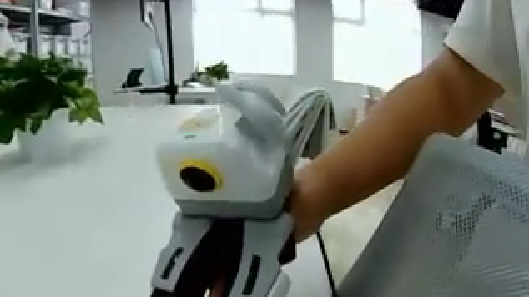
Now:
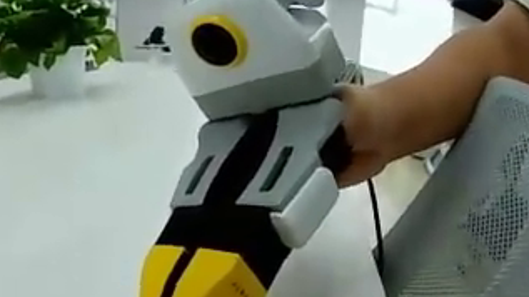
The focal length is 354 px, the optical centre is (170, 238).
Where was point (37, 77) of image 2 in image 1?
[24, 140]
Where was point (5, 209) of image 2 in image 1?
[19, 287]
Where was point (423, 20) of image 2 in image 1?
[390, 27]
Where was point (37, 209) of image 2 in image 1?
[46, 286]
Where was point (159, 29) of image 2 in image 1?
[135, 71]
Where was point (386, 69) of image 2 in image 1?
[360, 81]
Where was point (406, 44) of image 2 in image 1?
[375, 53]
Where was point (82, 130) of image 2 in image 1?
[73, 199]
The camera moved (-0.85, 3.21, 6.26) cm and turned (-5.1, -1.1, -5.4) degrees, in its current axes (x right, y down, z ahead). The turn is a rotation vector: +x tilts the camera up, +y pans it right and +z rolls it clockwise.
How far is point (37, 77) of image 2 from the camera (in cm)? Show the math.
Same point in image 1: (24, 140)
Lens distortion: too large to triangulate
Depth by eye ≈ 74.5 cm
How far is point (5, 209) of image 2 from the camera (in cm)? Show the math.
Same point in image 1: (19, 287)
Lens distortion: too large to triangulate
Depth by eye ≈ 29.8 cm
